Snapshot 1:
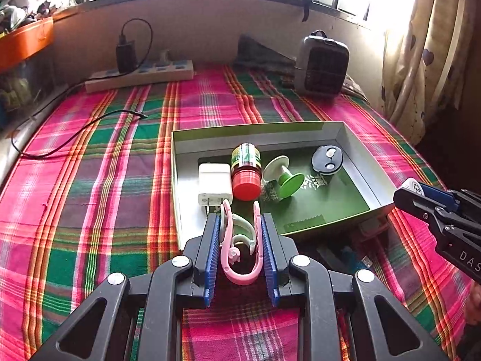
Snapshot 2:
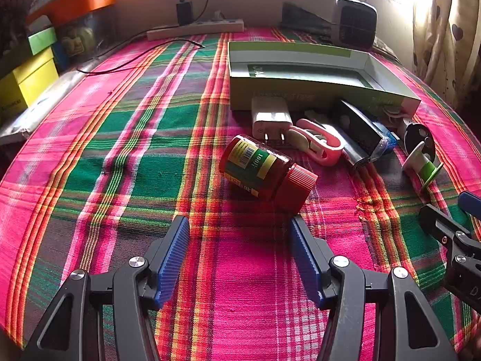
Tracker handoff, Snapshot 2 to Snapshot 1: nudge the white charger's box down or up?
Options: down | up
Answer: down
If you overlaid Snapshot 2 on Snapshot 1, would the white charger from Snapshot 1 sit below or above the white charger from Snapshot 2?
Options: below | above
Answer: below
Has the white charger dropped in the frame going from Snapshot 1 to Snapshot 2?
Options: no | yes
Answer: no
